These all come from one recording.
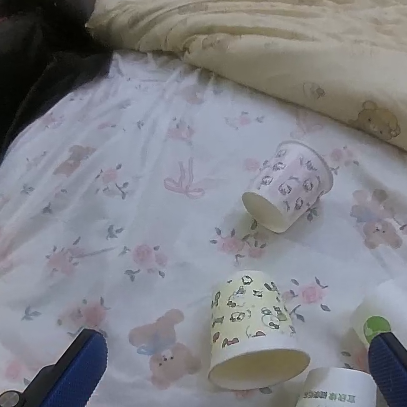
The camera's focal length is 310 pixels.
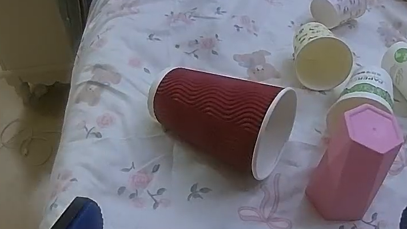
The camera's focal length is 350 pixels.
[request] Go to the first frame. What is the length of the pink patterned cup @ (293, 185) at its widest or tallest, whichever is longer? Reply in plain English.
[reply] Along its longest axis, the pink patterned cup @ (293, 185) measures 8.7 cm.
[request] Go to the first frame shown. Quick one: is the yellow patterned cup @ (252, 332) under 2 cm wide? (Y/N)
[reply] N
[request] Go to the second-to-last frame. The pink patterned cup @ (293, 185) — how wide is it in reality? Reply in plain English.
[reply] A gripper closing on the pink patterned cup @ (293, 185) needs an opening of about 6.0 cm.
